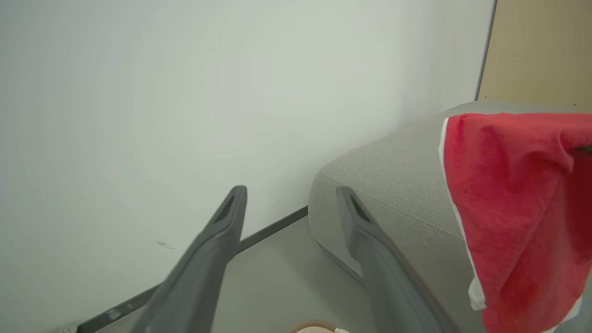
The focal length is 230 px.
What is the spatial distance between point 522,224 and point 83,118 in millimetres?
773

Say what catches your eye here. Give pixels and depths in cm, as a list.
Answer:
- tan panel (536, 51): 113.8 cm
- seat (393, 185): 49.0 cm

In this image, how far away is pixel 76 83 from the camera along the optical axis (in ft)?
1.523

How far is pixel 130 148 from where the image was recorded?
561 millimetres

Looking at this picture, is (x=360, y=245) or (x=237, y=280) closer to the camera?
(x=360, y=245)

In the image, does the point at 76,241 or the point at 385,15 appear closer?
the point at 76,241

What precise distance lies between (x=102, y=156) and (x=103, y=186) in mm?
79

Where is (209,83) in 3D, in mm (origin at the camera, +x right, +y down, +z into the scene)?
(-241, -259, 619)

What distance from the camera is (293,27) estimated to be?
70.1 cm

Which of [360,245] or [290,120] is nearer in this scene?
[360,245]

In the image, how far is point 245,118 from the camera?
710 mm

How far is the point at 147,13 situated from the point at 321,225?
681mm

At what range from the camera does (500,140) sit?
208 mm

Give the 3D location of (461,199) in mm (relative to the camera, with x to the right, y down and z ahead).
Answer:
(172, 24, 229)

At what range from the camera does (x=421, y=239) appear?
0.411 meters

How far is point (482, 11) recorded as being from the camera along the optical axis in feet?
4.358

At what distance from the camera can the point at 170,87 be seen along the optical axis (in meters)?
0.570

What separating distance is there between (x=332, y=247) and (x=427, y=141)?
0.418 m
